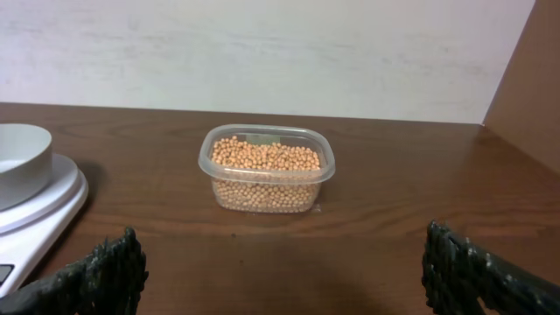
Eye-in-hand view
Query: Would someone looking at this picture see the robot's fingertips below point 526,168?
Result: Yes.
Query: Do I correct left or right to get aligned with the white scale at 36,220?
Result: Easy: left.
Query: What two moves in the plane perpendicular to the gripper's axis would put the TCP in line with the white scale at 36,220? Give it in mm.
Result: The gripper should go 240 mm to the left and 102 mm down.
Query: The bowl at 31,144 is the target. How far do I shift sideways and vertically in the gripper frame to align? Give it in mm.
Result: In the gripper's frame, pointing the fingers straight at the bowl at 31,144 calls for a shift of 281 mm to the left and 50 mm down.
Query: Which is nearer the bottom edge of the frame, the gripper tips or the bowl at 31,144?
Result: The gripper tips are closer to the bottom edge than the bowl at 31,144.
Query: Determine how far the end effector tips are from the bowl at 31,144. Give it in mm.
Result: 362 mm away.
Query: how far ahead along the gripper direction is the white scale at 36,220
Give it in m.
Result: 0.153 m or so.
